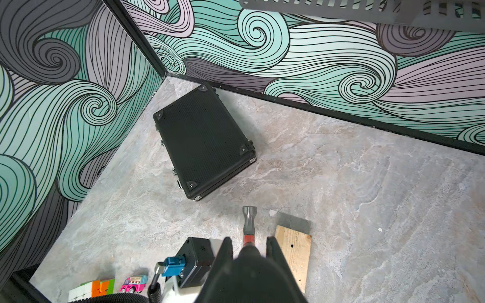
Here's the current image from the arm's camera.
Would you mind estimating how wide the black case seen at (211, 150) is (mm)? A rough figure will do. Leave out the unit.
205

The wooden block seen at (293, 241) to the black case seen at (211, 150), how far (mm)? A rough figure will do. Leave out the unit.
289

